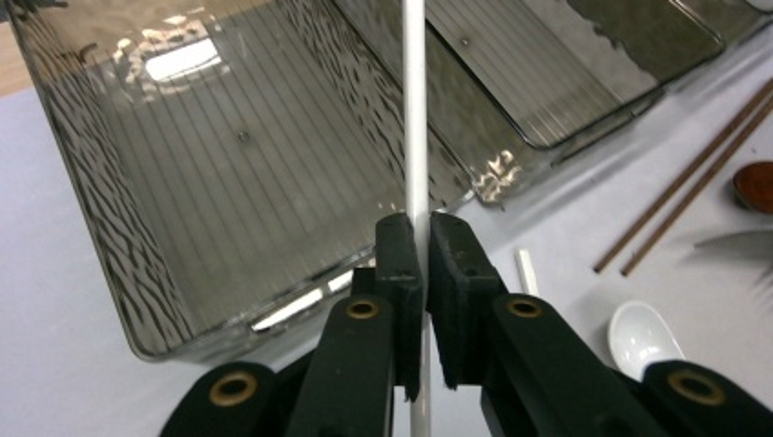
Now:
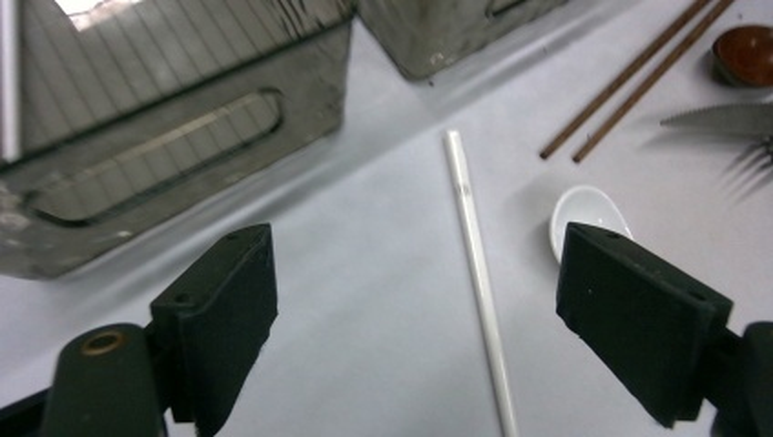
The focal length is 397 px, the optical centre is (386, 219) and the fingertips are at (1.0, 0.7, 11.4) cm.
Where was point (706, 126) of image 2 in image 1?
[733, 248]
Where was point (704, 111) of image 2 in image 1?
[731, 237]
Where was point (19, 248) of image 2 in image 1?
[227, 347]
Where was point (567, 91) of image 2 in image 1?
[613, 215]
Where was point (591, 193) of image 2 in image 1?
[642, 308]
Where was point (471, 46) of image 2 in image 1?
[535, 181]
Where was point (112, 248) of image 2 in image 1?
[265, 342]
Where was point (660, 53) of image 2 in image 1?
[688, 183]
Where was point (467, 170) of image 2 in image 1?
[536, 282]
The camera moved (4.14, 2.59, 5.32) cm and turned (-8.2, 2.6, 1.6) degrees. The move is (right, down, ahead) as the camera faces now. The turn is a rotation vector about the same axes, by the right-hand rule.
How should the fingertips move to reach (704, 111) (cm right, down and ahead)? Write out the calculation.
In image 1: (731, 237)
Lens distortion: small
Corrected for the turn = (731, 237) rotated by (8.2, -2.6, -1.6) degrees = (702, 171)
Shift in y = 171 - 111 = 60 px
Pixels from centre = 171 - 219 = -48 px
Depth = (focal length * move down - pixels from centre * move ahead) / shift = (397 * 2.59 - (-48) * 5.32) / 60 = (1028.23 - (-255.36)) / 60 = 1283.59 / 60 = 21.4 cm
Right of the camera ~ 17.4 cm
Down from the camera ~ -5.8 cm
Offset = (right, down, depth) - fingertips = (17.4, -5.8, 21.4) - (1.0, 0.7, 11.4) = (16.4, -6.5, 10.0) cm
Between the fingers? no
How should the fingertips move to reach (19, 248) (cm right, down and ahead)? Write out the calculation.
In image 1: (227, 347)
Lens distortion: small
Corrected for the turn = (227, 347) rotated by (8.2, -2.6, -1.6) degrees = (215, 293)
Shift in x = 215 - 19 = 196 px
Pixels from centre = 215 - 386 = -171 px
Depth = (focal length * move right - pixels from centre * move ahead) / shift = (397 * 4.14 - (-171) * 5.32) / 196 = (1643.58 - (-909.72)) / 196 = 2553.3 / 196 = 13.0 cm
Right of the camera ~ -12.2 cm
Down from the camera ~ 1.0 cm
Offset = (right, down, depth) - fingertips = (-12.2, 1.0, 13.0) - (1.0, 0.7, 11.4) = (-13.2, 0.3, 1.6) cm
Between the fingers? no
